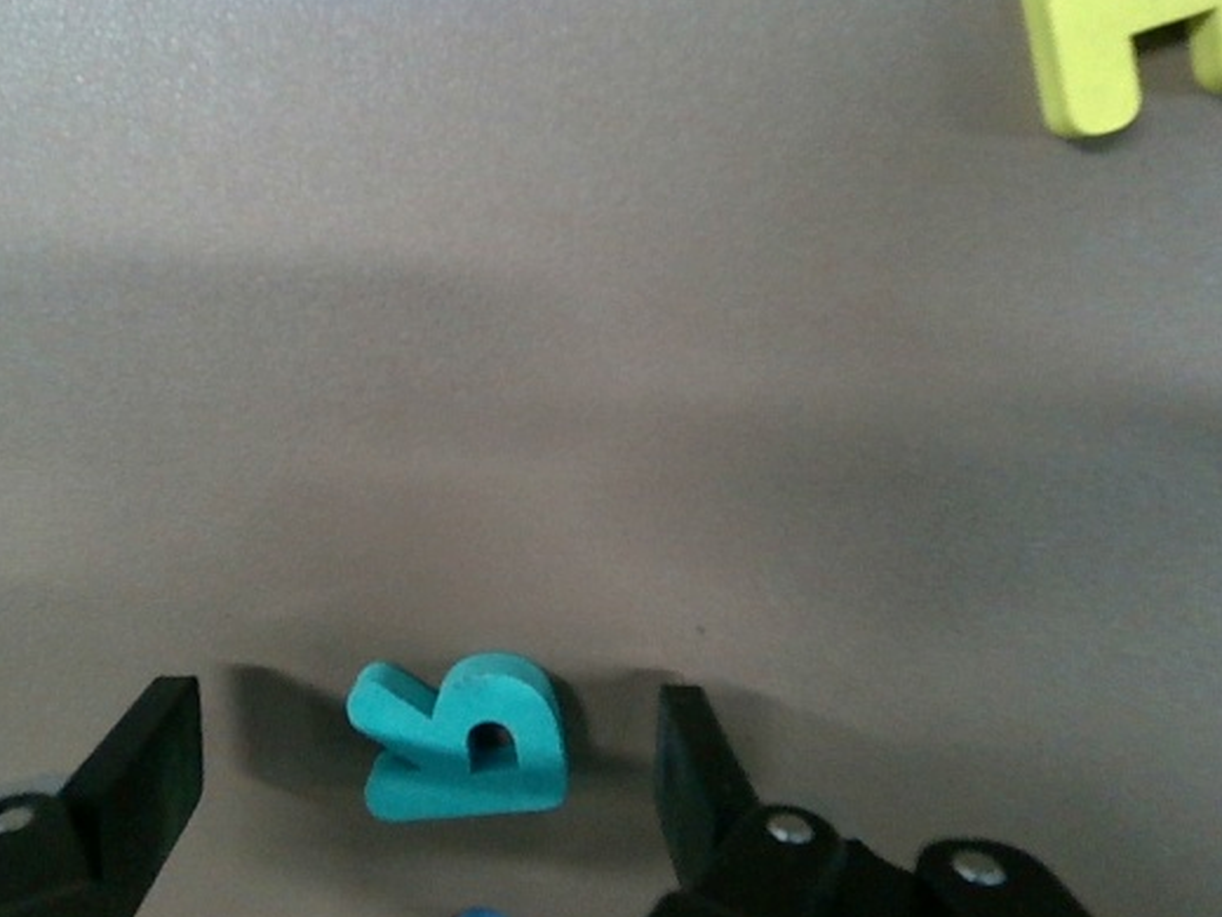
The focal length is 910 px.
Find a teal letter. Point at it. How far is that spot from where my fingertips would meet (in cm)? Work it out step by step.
Where the fingertips would meet: at (429, 740), depth ≈ 16.4 cm
Teal letter: at (464, 741), depth ≈ 14.7 cm
Ahead = object depth - fingertip depth = 14.7 - 16.4 = -1.7 cm
Right of the fingertips ≈ 0.7 cm
Down from the fingertips ≈ -0.6 cm
Total distance = √(ahead² + right² + down²) = √((-1.7)² + 0.7² + (-0.6)²) = 1.9 cm
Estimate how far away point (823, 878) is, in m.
0.100
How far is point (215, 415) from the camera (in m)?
0.149
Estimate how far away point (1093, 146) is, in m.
0.129
